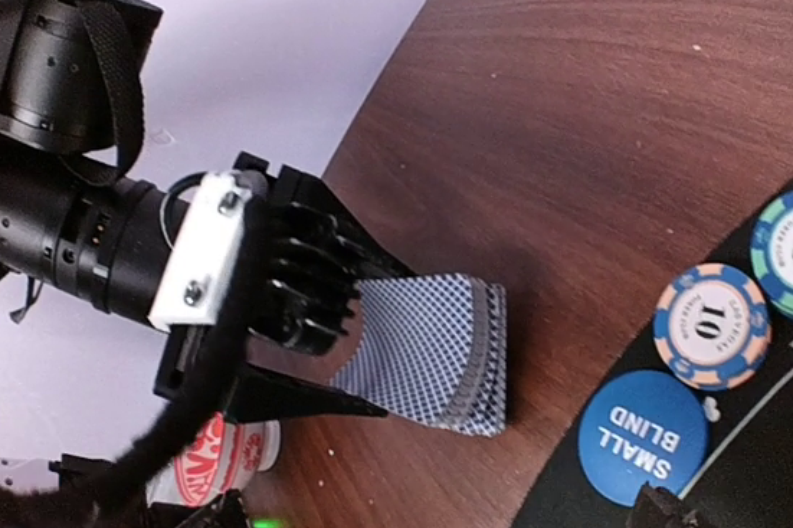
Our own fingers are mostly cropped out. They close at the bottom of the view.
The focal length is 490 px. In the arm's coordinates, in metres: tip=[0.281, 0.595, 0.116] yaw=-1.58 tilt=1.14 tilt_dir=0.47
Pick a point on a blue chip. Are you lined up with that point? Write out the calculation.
Blue chip: at (644, 433)
Going straight down, the gripper lands at: (623, 510)
Error right in the image ≈ 0.012 m
Error up in the image ≈ 0.026 m
Image right, in the arm's axes = (cos(yaw), sin(yaw)) = (cos(-1.58), sin(-1.58)) = (-0.009, -1.000)
Image up, in the arm's axes = (-sin(yaw), cos(yaw)) = (1.000, -0.009)
Move = error right · image right + error up · image up = 0.012 · (-0.009, -1.000) + 0.026 · (1.000, -0.009) = (0.026, -0.012) m
Goal = tip + move = (0.281, 0.595) + (0.026, -0.012) = (0.307, 0.583) m
Length of the move = √(0.026² + (-0.012)²) = 0.029 m
Lined up (within 0.02 m)? 0.029 ≥ 0.02, so no
